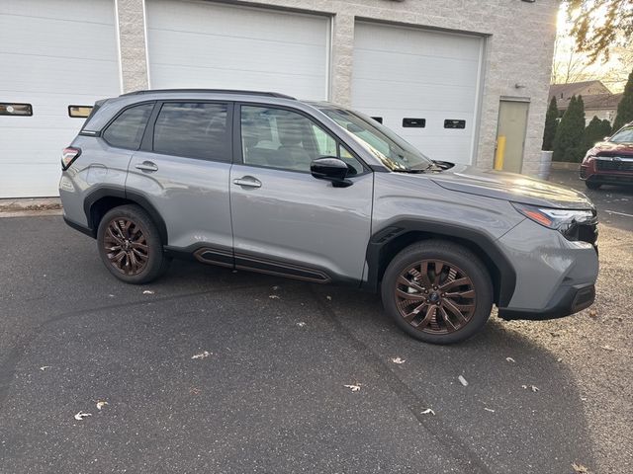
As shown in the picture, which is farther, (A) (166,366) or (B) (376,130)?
(B) (376,130)

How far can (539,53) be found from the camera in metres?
12.0

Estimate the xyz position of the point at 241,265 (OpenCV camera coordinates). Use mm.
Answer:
(-645, 244, 4102)

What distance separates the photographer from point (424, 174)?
11.9 ft

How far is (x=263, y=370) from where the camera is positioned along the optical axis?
316 cm

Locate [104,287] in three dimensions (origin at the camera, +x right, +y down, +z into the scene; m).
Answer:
(-2.04, 0.49, 4.56)

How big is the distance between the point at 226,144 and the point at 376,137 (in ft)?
4.23

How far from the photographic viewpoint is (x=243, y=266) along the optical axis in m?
4.09

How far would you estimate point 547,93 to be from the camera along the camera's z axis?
12.5 meters

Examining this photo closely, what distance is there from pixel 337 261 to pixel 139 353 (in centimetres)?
159

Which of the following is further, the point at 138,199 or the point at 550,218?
the point at 138,199

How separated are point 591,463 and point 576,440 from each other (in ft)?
0.56

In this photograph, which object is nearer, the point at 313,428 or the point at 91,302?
the point at 313,428

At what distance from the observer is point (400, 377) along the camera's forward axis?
3.12m

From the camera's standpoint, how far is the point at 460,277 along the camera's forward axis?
11.1 feet

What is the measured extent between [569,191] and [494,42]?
29.6ft

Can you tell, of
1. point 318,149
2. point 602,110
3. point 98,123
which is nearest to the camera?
point 318,149

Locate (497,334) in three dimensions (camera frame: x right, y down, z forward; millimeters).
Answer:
(1456, 781, 3807)

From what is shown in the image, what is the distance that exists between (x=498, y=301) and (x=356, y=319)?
3.86 feet

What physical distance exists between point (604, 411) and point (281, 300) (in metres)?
2.57

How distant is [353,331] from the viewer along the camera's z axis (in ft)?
12.4

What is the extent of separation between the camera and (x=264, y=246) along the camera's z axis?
394cm

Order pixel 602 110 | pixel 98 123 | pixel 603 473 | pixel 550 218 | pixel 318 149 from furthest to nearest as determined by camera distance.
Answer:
1. pixel 602 110
2. pixel 98 123
3. pixel 318 149
4. pixel 550 218
5. pixel 603 473
